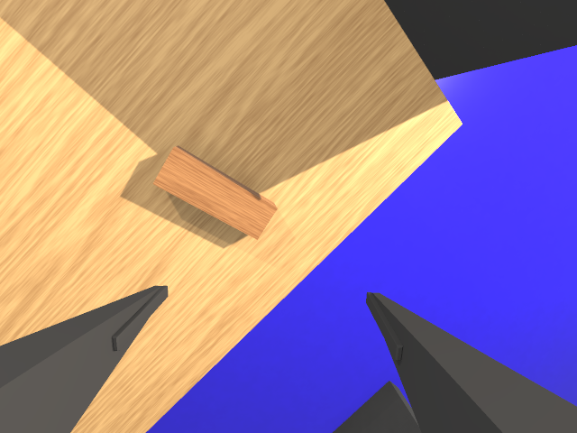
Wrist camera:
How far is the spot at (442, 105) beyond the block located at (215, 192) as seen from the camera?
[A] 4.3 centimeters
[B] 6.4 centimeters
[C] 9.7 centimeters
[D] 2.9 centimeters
[B]
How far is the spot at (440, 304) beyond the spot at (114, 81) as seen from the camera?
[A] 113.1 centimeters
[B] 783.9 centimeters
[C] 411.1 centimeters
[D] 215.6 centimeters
[A]
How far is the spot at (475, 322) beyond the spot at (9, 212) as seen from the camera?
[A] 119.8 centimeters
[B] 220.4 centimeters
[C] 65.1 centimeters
[A]
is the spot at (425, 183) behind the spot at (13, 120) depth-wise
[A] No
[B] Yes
[B]
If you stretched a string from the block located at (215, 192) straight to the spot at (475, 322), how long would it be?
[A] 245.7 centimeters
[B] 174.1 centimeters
[B]
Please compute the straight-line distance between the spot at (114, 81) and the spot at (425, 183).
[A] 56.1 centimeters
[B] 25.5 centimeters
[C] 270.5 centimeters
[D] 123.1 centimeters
[D]
